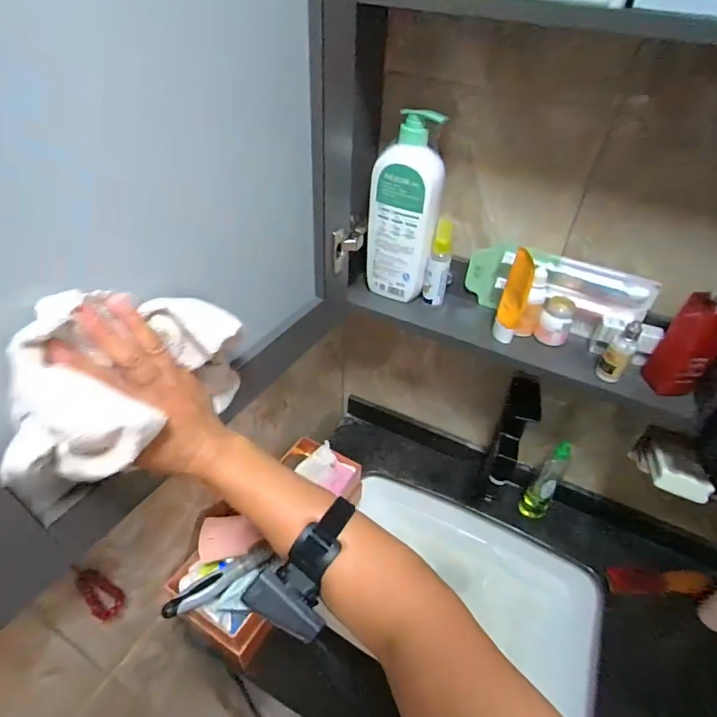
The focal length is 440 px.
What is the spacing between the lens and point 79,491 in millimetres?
365

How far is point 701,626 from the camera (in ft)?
1.924

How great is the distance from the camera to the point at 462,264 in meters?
0.643

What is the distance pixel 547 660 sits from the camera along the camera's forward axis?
0.742 metres

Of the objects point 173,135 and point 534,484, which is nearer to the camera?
point 173,135

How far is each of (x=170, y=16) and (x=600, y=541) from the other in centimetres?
89.3

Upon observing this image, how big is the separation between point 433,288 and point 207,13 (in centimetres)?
39.3

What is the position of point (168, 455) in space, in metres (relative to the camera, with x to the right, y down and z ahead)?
(-0.157, 0.081, 0.369)

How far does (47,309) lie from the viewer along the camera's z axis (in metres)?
0.290

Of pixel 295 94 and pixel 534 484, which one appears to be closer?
pixel 295 94

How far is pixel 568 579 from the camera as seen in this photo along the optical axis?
2.466 ft

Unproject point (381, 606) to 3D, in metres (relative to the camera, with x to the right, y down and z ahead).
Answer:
(0.019, 0.196, 0.340)

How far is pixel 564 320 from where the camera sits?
581mm

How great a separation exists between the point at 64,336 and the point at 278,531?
219mm

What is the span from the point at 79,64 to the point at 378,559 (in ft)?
1.589

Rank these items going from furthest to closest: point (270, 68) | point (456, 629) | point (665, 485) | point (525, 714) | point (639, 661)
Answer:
point (639, 661) > point (665, 485) > point (270, 68) > point (456, 629) > point (525, 714)

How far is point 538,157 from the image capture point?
557 millimetres

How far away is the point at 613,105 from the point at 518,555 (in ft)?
2.364

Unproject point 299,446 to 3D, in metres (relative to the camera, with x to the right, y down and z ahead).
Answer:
(-0.106, 0.162, 0.804)

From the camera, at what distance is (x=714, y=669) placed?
579mm

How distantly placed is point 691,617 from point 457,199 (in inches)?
27.00

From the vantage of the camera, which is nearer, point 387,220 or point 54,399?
point 54,399

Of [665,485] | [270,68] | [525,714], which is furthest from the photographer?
[665,485]
